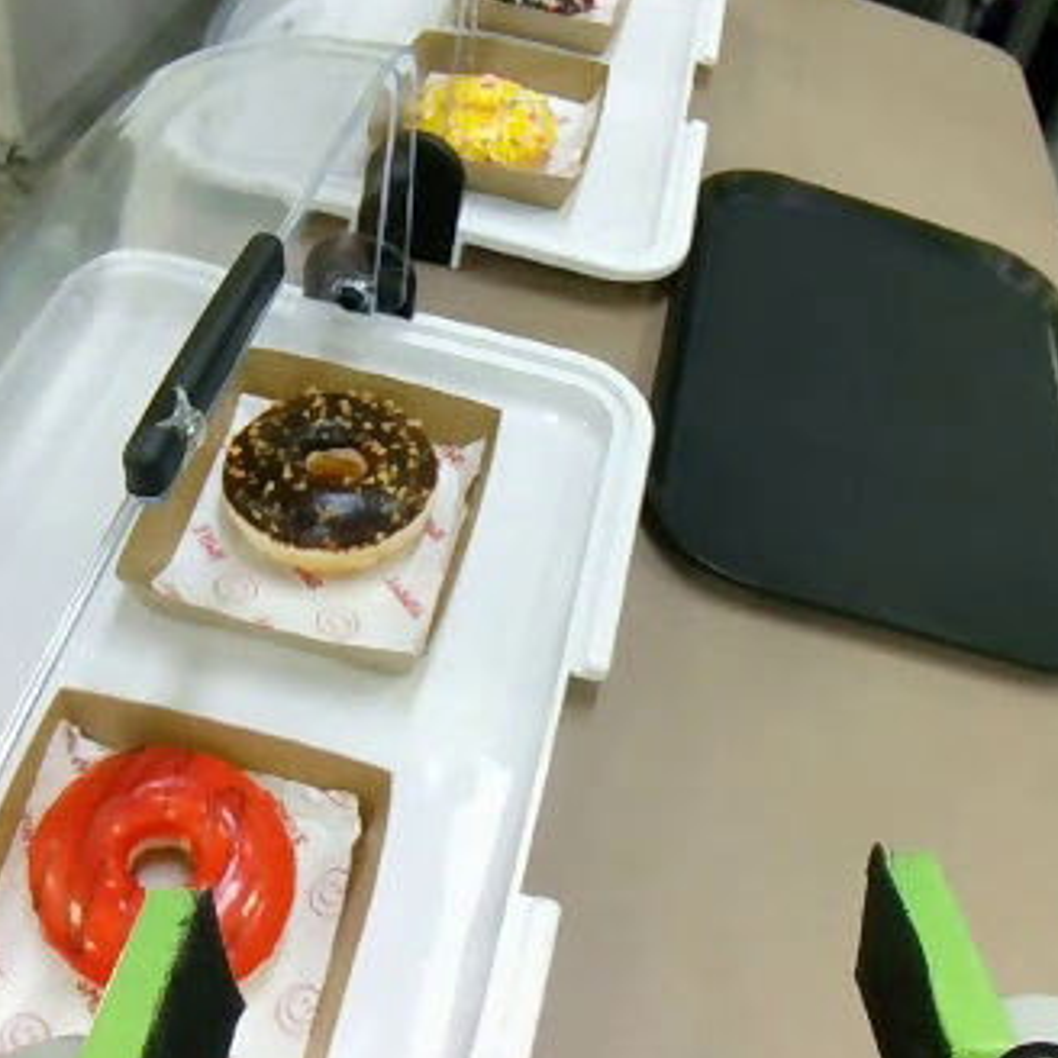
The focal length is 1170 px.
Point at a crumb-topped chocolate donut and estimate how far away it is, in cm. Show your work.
Pixel: (330, 472)
Edge pixels: (224, 482), (433, 482)
Size in the image = 433 − 224 = 209 px
Actual size ≈ 9.1 cm
Distance from the camera = focal length × actual size / size in the image = 1170 × 9.1 / 209 = 50.9 cm
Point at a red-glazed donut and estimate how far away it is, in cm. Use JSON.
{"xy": [143, 801], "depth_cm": 38.7}
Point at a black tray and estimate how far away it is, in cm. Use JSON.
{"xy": [875, 391], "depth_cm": 62.5}
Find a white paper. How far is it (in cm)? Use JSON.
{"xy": [20, 995], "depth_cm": 36.5}
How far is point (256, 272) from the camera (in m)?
0.318
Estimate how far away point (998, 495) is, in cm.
59.1
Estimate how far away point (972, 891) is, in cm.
44.8
